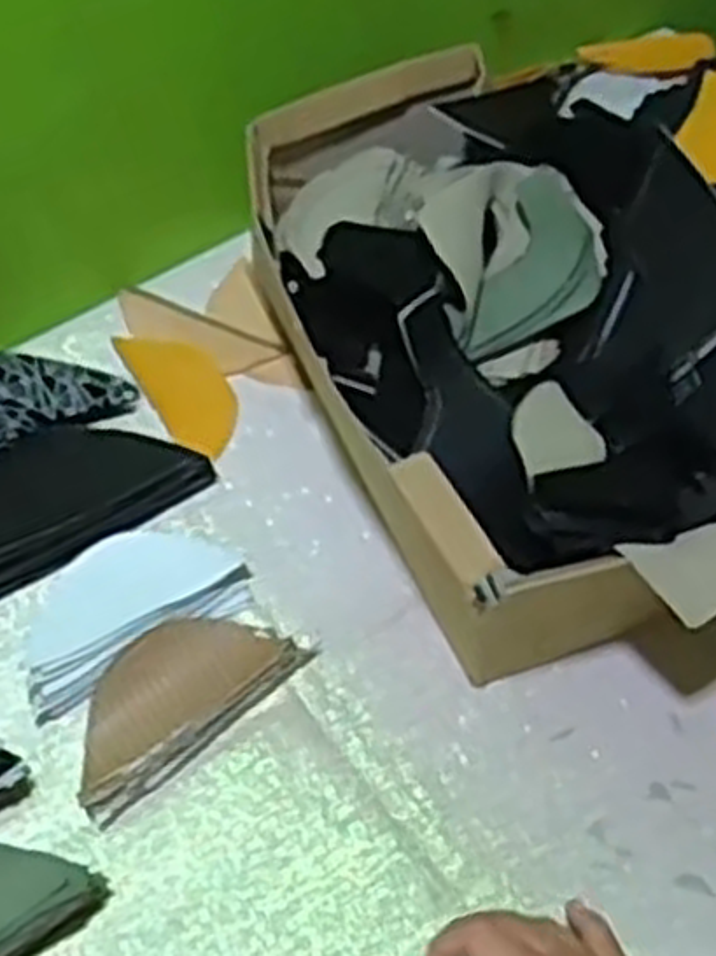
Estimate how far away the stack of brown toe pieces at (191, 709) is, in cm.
62.9
